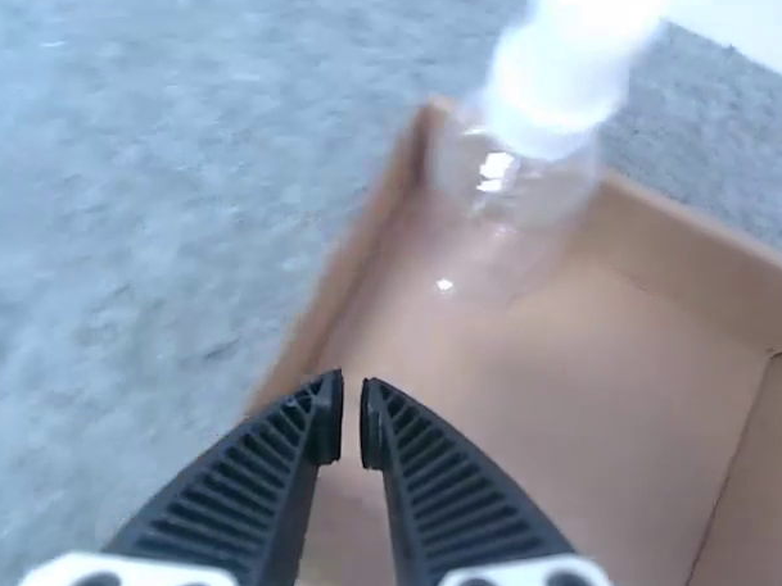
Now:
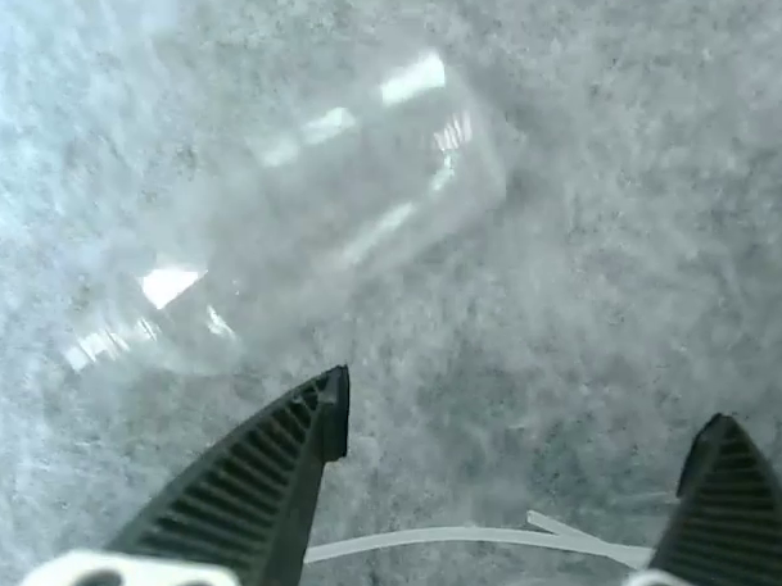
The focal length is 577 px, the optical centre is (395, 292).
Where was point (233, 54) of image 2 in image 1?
out of view
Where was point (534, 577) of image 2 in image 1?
out of view
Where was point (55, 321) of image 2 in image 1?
out of view
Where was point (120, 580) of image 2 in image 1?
on the gripper
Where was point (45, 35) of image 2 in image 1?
out of view
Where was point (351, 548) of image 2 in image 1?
out of view
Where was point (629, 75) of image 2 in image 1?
[67, 274]
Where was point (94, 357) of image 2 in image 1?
out of view
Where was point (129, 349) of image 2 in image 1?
out of view
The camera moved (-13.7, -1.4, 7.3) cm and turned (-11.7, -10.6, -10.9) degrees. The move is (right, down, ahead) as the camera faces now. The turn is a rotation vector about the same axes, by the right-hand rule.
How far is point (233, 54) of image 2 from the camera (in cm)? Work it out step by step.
Same point in image 1: out of view, so can't triangulate
Depth ≈ 17.0 cm
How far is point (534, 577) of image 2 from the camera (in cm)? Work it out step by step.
Same point in image 1: out of view, so can't triangulate
Depth ≈ 14.6 cm
